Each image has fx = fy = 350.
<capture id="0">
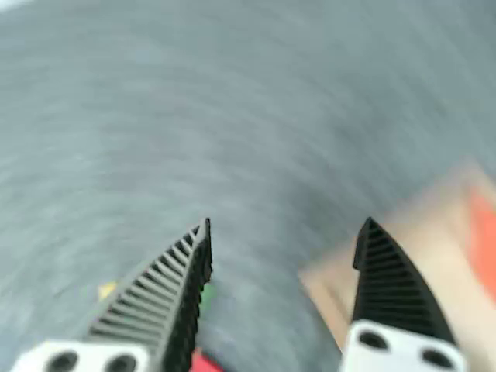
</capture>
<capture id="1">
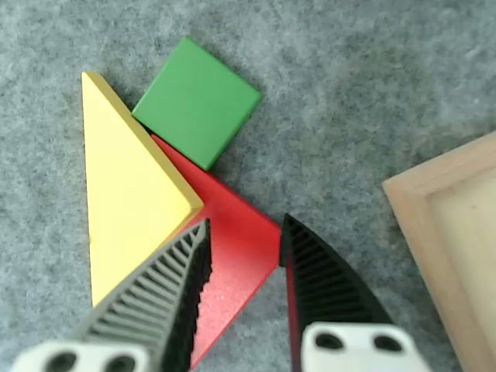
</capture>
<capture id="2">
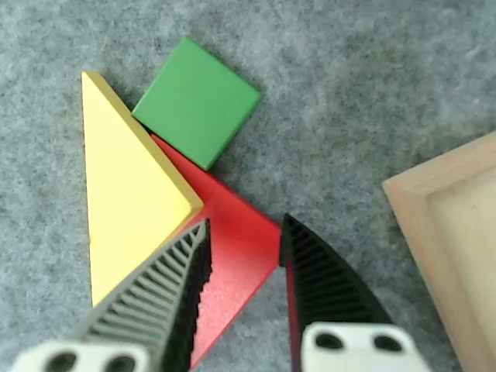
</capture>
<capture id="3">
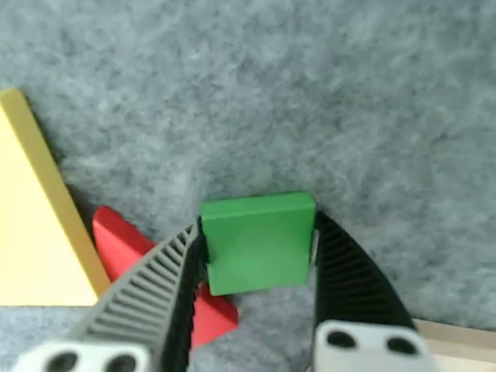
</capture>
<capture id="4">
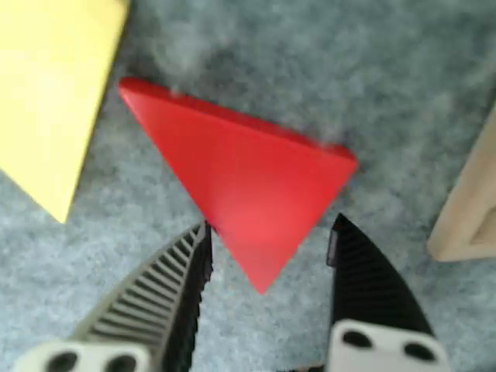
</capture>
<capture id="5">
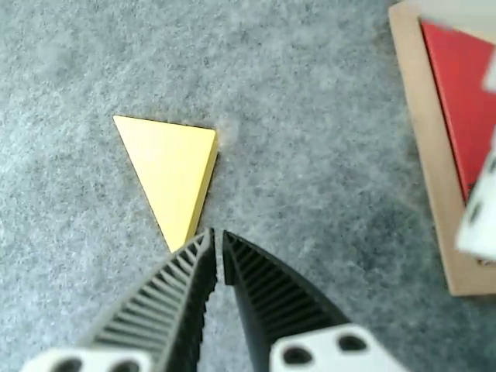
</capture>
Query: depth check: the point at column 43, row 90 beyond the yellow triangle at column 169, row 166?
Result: yes
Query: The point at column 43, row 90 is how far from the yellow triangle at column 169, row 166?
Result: 13.0 cm
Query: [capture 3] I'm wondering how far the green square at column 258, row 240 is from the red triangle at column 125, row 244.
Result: 4.4 cm
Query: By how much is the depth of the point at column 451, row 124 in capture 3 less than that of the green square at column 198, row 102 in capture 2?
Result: 3.5 cm
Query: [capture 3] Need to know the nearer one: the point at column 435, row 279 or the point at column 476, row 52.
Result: the point at column 476, row 52
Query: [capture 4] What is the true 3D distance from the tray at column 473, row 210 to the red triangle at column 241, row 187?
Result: 7.8 cm
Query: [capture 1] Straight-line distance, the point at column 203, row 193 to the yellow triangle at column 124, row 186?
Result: 2.9 cm
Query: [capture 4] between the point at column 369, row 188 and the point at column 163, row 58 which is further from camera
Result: the point at column 369, row 188
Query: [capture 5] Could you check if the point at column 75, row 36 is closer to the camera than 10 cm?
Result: no
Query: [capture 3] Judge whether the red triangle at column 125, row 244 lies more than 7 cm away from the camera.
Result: yes
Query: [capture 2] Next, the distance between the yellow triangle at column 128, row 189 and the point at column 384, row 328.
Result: 9.4 cm
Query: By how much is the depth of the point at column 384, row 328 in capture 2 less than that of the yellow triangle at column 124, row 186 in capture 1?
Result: 5.2 cm
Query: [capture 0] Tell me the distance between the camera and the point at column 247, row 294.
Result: 21.1 cm
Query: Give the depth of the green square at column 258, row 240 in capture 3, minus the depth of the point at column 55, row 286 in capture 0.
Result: -12.3 cm
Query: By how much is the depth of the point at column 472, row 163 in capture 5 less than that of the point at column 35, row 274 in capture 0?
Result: 11.4 cm
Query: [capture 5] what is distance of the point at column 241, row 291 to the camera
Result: 10.1 cm
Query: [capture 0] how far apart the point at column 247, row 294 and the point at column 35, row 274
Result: 14.8 cm
